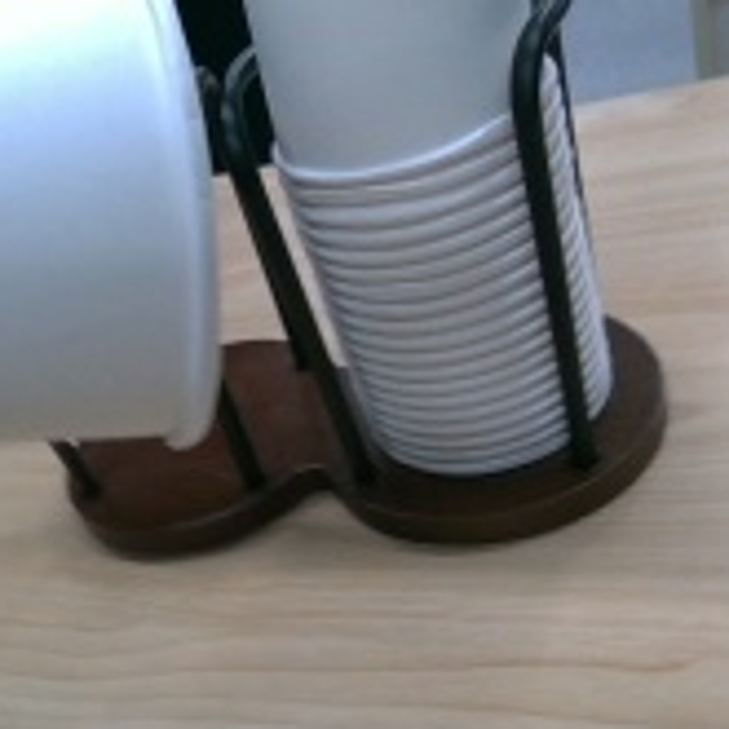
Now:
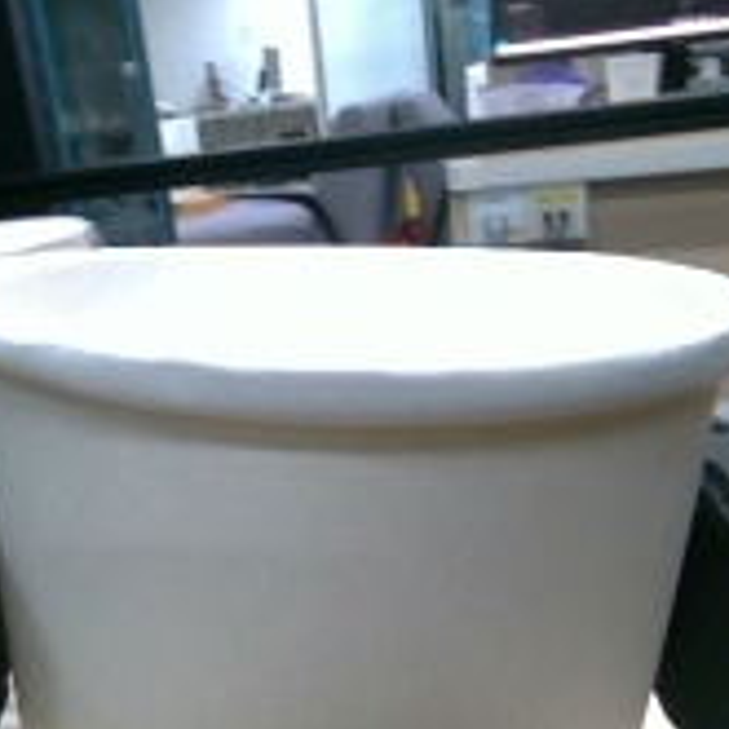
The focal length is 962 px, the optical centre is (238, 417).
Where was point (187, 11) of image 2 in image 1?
out of view
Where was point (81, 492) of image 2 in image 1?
moved
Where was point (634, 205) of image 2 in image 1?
out of view
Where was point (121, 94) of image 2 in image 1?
out of view
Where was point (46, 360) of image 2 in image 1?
moved
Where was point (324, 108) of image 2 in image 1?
out of view
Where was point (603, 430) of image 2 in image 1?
moved
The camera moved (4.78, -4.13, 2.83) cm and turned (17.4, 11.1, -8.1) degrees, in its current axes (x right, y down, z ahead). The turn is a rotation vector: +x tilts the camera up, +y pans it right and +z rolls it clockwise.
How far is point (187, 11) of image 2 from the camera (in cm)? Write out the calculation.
Same point in image 1: out of view, so can't triangulate
Depth ~ 490.4 cm
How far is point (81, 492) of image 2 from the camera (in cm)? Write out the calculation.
Same point in image 1: it moved, so can't triangulate
Depth ~ 6.5 cm
